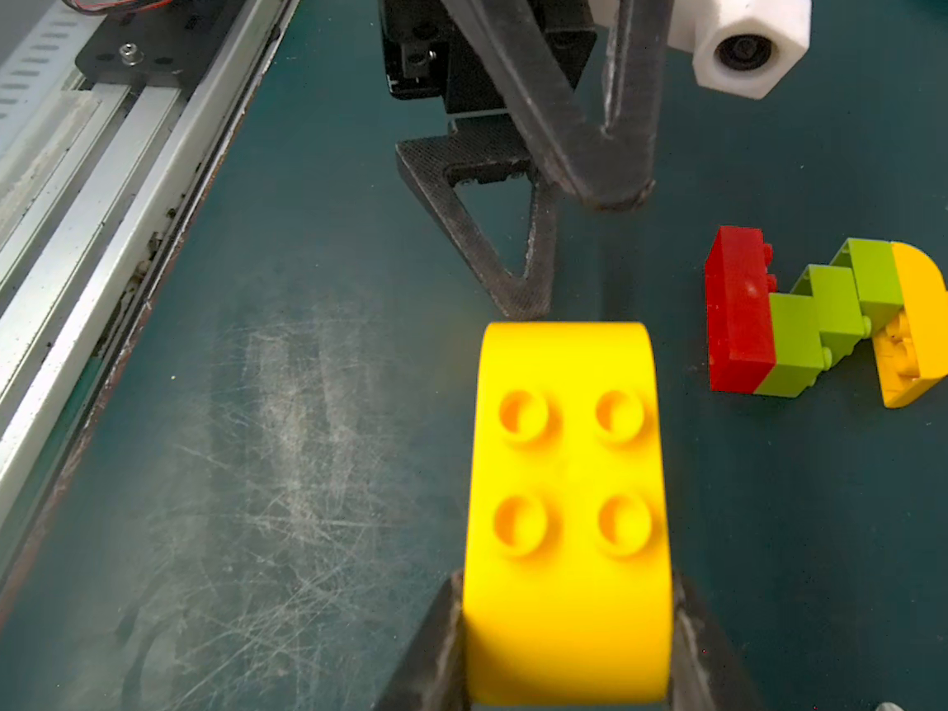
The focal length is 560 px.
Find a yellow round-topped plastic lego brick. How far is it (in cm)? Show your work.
Pixel: (565, 557)
Edges: (469, 513), (665, 513)
Size in pixels = 665 - 469 = 196 px
Physical size ~ 3.1 cm
Depth = focal length * physical size / size in pixels = 560 * 3.1 / 196 = 8.9 cm
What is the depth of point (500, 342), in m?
0.103
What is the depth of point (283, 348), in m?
0.256
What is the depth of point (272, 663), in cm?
19.5
